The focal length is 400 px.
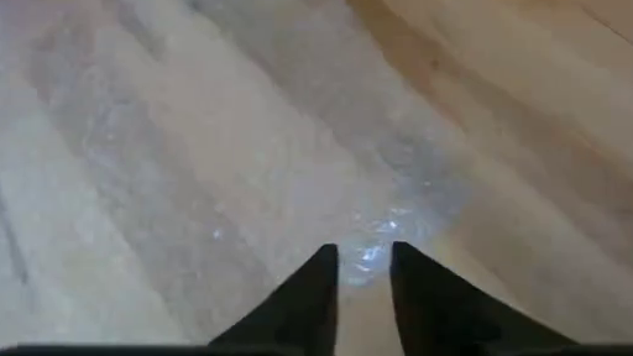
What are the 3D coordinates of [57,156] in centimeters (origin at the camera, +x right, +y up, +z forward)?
(-13.0, 1.1, 20.7)

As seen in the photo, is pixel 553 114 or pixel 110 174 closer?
pixel 553 114

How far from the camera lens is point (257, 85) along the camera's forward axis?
6.85 inches

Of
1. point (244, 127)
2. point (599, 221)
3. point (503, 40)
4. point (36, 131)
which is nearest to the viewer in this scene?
point (599, 221)

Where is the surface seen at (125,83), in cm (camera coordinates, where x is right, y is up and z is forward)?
(-9.4, 4.6, 20.2)

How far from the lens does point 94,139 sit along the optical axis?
7.91 inches

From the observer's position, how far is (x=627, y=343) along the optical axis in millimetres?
108

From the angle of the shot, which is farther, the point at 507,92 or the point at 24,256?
the point at 24,256

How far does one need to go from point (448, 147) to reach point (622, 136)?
5.3 cm

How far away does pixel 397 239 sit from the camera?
0.14 m

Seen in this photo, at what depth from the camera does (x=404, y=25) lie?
15.6 cm

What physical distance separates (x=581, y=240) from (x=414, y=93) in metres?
0.07

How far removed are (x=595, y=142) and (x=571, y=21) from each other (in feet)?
0.14

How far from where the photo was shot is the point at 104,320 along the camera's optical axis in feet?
0.57

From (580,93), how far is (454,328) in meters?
0.10

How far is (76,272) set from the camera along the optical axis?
0.605 feet

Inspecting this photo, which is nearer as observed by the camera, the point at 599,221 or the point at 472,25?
the point at 599,221

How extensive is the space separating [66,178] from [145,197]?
0.169 feet

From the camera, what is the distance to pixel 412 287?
0.09 metres

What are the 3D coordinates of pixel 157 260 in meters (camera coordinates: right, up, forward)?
(-0.067, -0.035, 0.170)

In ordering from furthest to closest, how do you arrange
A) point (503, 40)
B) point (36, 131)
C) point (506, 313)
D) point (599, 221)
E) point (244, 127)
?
point (36, 131) > point (244, 127) > point (503, 40) > point (599, 221) > point (506, 313)

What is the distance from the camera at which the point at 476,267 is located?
12.6cm
